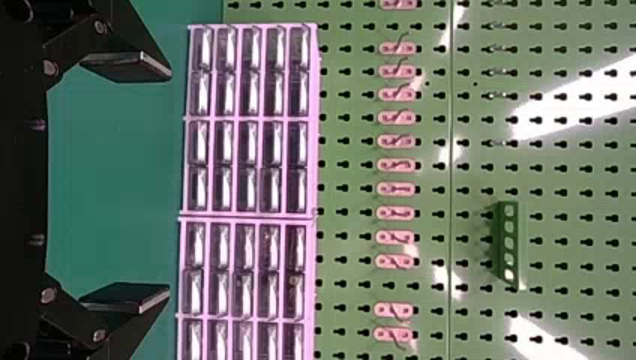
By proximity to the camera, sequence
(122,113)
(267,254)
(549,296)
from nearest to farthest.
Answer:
(122,113) → (267,254) → (549,296)

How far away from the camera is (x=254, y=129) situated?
1.769 feet

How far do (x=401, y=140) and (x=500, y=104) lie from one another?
0.717 ft

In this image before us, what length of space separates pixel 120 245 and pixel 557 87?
0.835 metres

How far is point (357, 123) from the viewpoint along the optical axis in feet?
2.246

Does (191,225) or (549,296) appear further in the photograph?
(549,296)

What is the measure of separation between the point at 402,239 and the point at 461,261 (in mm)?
130

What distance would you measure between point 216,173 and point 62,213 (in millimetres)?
247

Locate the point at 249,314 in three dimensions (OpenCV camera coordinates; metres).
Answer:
(-0.113, 0.213, 0.524)

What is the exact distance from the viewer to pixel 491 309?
0.659m

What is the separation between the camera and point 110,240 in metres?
0.387

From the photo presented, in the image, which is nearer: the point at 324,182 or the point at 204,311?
the point at 204,311

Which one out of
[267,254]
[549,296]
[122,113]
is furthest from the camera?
[549,296]

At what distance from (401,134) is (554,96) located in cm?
33.1

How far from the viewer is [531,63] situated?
2.195 ft

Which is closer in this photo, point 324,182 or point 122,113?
point 122,113

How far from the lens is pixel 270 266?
0.521m

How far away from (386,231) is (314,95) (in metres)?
0.311

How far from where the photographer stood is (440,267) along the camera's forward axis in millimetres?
662

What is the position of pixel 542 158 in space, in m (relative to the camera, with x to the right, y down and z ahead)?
(0.458, -0.051, 0.660)

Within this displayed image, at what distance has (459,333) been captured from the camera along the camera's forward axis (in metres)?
0.658

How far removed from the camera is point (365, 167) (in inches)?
27.59

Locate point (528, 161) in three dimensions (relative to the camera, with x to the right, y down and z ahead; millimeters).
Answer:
(431, -45, 662)
